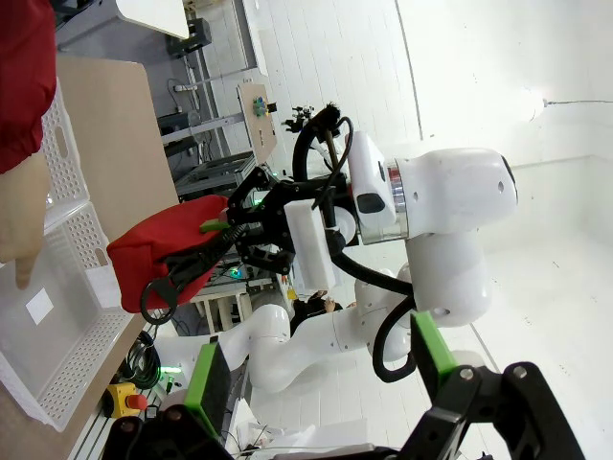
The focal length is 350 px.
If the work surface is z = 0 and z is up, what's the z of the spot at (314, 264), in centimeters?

It's 42.5 cm up.

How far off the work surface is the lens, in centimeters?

The camera is at 45.1 cm.

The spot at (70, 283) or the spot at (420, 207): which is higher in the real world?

The spot at (420, 207) is higher.

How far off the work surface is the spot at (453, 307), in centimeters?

It's 55.8 cm up.

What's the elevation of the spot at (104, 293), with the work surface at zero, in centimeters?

It's 2.2 cm up.

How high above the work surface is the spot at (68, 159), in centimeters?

It's 6.1 cm up.

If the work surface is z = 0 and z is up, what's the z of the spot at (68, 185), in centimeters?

Its height is 4.5 cm.

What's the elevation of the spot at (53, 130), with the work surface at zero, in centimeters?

It's 4.8 cm up.

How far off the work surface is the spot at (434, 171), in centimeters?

It's 55.1 cm up.

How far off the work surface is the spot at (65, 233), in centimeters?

Its height is 0.0 cm.

